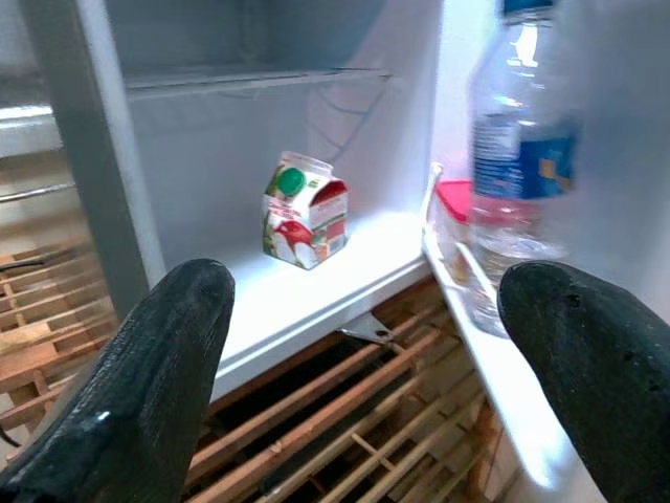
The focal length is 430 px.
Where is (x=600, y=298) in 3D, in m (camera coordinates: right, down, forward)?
(0.046, 0.009, 0.073)

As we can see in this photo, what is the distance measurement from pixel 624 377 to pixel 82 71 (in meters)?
0.251

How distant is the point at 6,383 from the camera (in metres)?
0.377

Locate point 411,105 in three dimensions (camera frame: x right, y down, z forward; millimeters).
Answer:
(88, -165, 494)

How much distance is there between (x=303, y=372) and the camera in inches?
16.55

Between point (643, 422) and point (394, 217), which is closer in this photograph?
point (643, 422)

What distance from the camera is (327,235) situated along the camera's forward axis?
1.544 feet

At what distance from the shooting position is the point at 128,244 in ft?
0.818

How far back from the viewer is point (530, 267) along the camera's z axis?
9.2 centimetres

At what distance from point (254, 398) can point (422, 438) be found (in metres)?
0.291

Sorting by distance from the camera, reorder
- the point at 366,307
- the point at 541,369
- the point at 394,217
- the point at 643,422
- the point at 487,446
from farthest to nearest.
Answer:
the point at 487,446, the point at 394,217, the point at 366,307, the point at 541,369, the point at 643,422

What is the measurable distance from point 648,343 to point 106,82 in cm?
24.8

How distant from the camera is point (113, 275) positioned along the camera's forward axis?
255mm

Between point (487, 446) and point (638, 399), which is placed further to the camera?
point (487, 446)

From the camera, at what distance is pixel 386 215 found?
0.568m

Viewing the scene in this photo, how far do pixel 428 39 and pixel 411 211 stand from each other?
196 millimetres

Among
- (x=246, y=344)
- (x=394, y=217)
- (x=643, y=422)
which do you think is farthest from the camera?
(x=394, y=217)

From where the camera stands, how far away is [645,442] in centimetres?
6.3

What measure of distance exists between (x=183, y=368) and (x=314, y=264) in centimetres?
40.0

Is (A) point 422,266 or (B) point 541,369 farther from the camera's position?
(A) point 422,266

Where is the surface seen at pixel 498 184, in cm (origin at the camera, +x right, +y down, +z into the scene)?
(10.4, -3.9, 27.1)

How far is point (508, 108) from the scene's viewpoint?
0.831 ft

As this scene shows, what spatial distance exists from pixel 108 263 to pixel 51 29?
0.405 ft
